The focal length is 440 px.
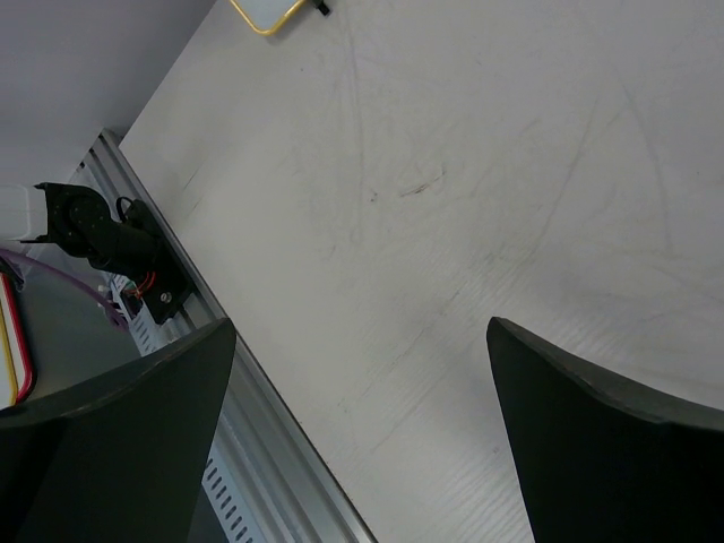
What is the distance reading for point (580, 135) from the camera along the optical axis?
1.131 ft

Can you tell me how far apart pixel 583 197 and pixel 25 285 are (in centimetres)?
85.7

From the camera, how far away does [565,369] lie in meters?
0.10

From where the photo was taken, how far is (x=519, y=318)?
13.20 inches

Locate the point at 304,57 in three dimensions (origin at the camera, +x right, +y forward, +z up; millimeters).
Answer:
(-70, 528, 265)

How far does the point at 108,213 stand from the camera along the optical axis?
0.49 meters

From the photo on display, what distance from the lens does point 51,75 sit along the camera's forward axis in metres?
0.65

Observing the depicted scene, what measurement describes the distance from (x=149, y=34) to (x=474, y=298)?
0.68 metres

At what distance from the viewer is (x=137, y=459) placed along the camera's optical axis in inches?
3.46

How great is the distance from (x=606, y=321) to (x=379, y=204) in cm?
21.9

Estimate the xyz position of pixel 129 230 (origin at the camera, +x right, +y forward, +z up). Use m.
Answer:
(-0.280, 0.526, 0.057)

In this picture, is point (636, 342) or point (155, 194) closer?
point (636, 342)

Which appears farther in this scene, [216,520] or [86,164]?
[86,164]

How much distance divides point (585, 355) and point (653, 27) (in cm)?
25.9

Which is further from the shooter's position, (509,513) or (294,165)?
(294,165)

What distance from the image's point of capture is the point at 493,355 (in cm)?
14.6

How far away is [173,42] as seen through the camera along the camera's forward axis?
720 mm

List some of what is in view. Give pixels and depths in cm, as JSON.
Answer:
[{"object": "whiteboard", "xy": [269, 17], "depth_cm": 52.9}]
